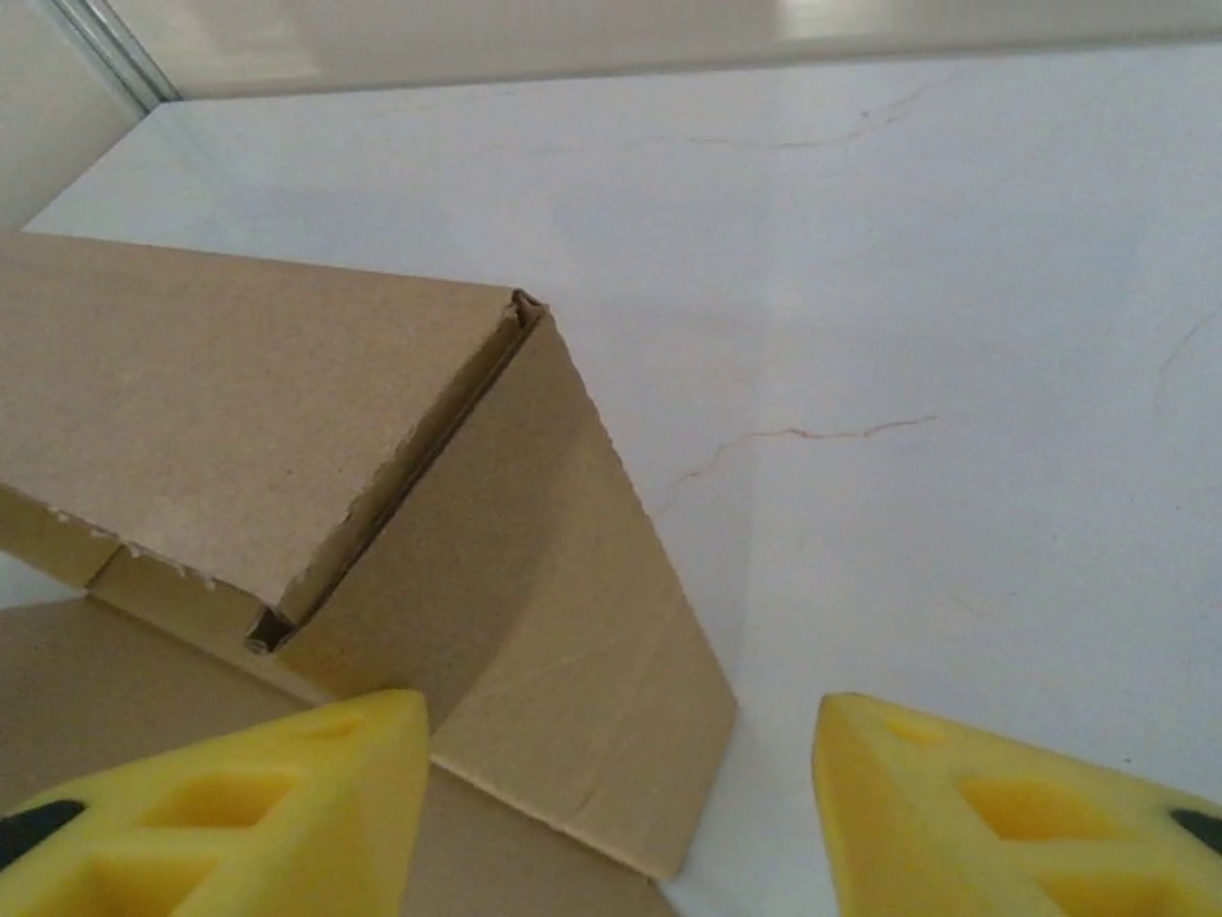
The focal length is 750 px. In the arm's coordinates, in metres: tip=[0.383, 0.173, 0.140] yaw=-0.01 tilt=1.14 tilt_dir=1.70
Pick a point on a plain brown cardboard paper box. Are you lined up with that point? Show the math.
Plain brown cardboard paper box: pixel (104, 692)
Where the gripper would land if it went straight down: (756, 877)
Error right in the picture ≈ -0.239 m
Error up in the picture ≈ 0.068 m
Picture right, in the arm's axes = (cos(yaw), sin(yaw)) = (cos(-0.01), sin(-0.01)) = (1.000, -0.010)
Picture up, in the arm's axes = (-sin(yaw), cos(yaw)) = (0.010, 1.000)
Move = error right * picture right + error up * picture up = -0.239 * (1.000, -0.010) + 0.068 * (0.010, 1.000) = (-0.238, 0.070) m
New position = tip + move = (0.383, 0.173) + (-0.238, 0.070) = (0.145, 0.243) m
Distance to move = sqrt((-0.238)^2 + 0.070^2) = 0.248 m
Lined up (within 0.02 m)? 0.248 >= 0.02, so no
